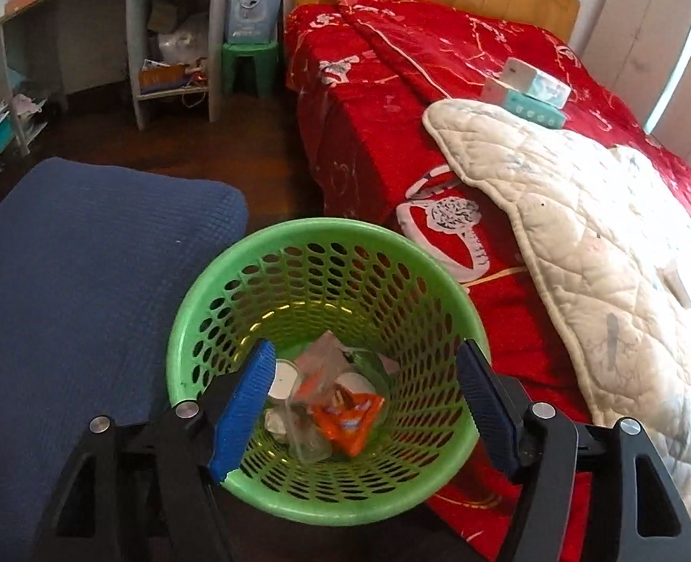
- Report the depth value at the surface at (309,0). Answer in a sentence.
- By my estimate, the surface at (309,0) is 108.8cm from the camera.
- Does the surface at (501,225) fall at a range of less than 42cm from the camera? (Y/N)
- Y.
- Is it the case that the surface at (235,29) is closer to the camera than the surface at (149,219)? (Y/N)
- N.
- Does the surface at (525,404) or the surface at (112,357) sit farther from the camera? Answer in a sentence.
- From the camera's viewpoint, the farther of the surface at (525,404) and the surface at (112,357) is the surface at (112,357).
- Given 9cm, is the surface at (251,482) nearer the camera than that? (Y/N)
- N.
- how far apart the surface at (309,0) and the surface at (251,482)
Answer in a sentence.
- Between the surface at (309,0) and the surface at (251,482), the distance is 169.4cm.
